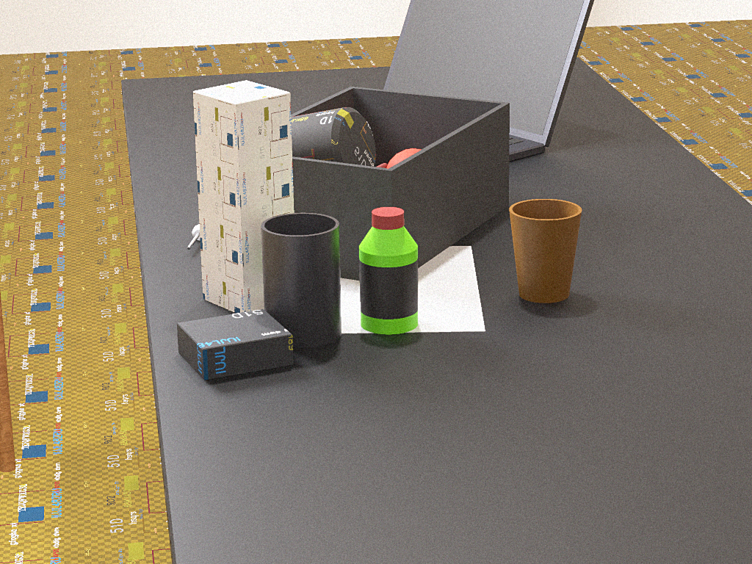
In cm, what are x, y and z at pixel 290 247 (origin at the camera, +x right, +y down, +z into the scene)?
(-7.7, -3.1, 169.4)

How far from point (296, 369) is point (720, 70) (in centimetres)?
441.7

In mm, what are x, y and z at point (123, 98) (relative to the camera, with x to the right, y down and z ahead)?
(-357, -259, 2651)

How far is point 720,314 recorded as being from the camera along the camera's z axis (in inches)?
70.57

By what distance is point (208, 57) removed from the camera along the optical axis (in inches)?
242.42

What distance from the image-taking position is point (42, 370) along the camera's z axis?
3590mm

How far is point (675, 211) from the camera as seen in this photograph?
2.107m

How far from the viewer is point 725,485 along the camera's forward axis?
4.728 ft

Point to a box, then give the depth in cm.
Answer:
[234, 344], 165.6 cm

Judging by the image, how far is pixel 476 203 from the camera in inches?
80.62

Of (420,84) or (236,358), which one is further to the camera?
(420,84)

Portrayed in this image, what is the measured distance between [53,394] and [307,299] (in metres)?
1.855

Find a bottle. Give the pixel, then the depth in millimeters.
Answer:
[388,275], 1735 millimeters

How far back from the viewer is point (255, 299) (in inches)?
71.11

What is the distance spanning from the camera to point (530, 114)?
7.756ft

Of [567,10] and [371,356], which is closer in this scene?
[371,356]

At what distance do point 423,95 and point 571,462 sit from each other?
74.7 centimetres

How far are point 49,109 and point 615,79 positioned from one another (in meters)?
1.721

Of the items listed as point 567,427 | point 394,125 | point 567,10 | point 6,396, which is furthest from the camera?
point 6,396
